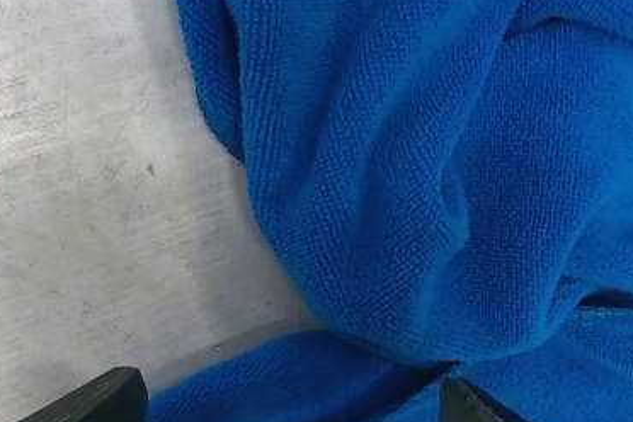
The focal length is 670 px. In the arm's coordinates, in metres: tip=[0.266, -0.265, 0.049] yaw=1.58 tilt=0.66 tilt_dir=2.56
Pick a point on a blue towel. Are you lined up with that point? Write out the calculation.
Blue towel: pixel (543, 133)
Going straight down, the gripper lands at: (252, 346)
Offset right in the image ≈ 0.070 m
Offset up in the image ≈ 0.052 m
Image right, in the arm's axes = (cos(yaw), sin(yaw)) = (cos(1.58), sin(1.58)) = (-0.009, 1.000)
Image up, in the arm's axes = (-sin(yaw), cos(yaw)) = (-1.000, -0.009)
Move = offset right · image right + offset up · image up = 0.070 · (-0.009, 1.000) + 0.052 · (-1.000, -0.009) = (-0.053, 0.070) m
Goal = tip + move = (0.266, -0.265) + (-0.053, 0.070) = (0.213, -0.195) m
Length of the move = √((-0.053)² + 0.070²) = 0.088 m
Lined up (within 0.02 m)? 0.088 ≥ 0.02, so no
